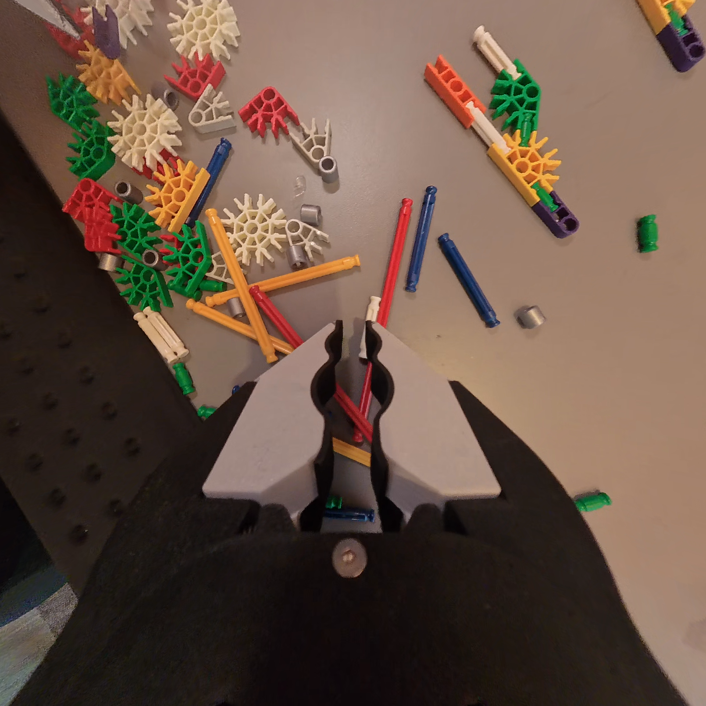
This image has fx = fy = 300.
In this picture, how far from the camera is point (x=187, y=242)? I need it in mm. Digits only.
155
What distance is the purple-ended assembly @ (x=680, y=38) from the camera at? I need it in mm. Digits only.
145
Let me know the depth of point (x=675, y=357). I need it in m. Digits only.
0.152
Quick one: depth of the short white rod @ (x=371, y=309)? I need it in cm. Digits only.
15.8
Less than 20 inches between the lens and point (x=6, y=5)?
Yes
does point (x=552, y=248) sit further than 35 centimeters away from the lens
No
